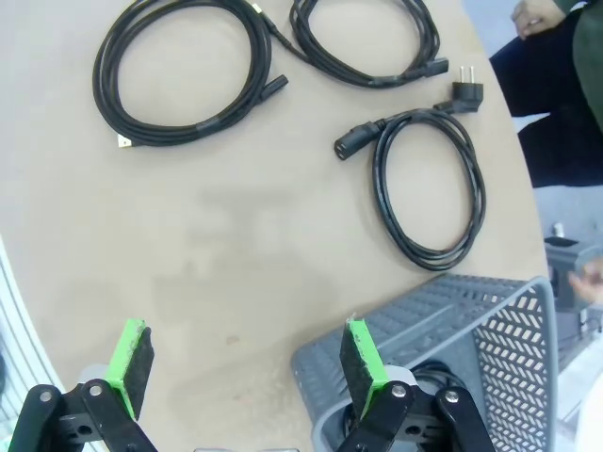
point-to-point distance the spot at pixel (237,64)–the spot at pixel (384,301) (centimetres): 27.2
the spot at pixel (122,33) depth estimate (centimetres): 25.8
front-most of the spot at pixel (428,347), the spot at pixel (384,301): spot at pixel (428,347)
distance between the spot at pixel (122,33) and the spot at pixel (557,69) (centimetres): 68.3
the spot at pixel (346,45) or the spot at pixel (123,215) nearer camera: spot at pixel (123,215)
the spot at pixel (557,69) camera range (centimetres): 45.3
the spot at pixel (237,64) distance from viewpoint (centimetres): 29.3
